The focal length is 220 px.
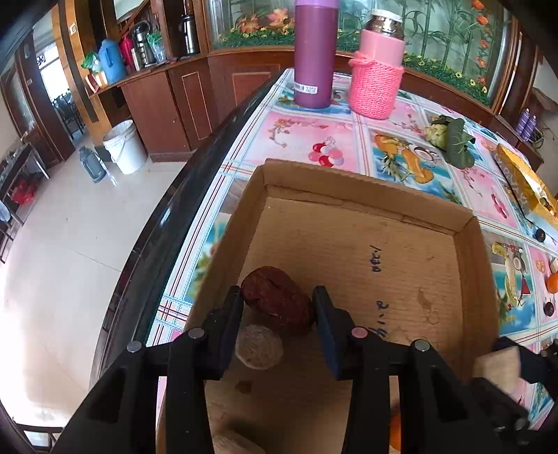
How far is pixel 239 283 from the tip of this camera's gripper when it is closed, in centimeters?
3.1

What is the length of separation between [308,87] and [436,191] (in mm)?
233

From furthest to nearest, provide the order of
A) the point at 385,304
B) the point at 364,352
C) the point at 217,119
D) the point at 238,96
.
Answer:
the point at 217,119
the point at 238,96
the point at 385,304
the point at 364,352

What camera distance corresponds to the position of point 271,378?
11.1 centimetres

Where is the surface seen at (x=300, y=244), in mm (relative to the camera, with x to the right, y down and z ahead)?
(17, 7, 162)

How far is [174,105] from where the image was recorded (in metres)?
0.995

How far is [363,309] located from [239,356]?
8.7cm

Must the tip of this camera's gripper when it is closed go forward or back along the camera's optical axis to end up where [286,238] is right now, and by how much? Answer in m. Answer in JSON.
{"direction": "forward", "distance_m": 0.035}

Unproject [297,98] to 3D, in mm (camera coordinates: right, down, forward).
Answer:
(31, -219, 293)

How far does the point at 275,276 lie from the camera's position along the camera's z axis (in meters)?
0.111

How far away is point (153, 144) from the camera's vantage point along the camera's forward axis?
1.273m

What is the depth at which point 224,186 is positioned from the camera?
19.8 cm

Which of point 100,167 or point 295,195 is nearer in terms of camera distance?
point 295,195

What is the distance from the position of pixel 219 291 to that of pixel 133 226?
1308 millimetres

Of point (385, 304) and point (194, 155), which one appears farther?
point (194, 155)

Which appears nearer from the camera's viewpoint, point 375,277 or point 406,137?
point 375,277

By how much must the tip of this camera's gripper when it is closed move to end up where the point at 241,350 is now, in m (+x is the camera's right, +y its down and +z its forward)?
(-0.019, 0.028, -0.027)

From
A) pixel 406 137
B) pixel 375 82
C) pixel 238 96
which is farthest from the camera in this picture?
pixel 238 96

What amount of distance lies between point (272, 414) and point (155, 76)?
55.30 inches

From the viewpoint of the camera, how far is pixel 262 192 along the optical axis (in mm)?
176

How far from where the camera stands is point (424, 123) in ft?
0.944

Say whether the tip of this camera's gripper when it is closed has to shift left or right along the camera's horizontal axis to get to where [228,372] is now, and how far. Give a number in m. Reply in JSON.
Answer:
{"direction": "left", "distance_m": 0.031}

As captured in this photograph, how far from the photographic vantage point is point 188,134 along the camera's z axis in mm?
1208

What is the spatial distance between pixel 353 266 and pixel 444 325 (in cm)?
9.5

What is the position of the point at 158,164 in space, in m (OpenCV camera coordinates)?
(-0.922, -0.541, 1.402)

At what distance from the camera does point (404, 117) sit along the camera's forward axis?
29.7 cm

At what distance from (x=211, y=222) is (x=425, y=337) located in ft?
0.644
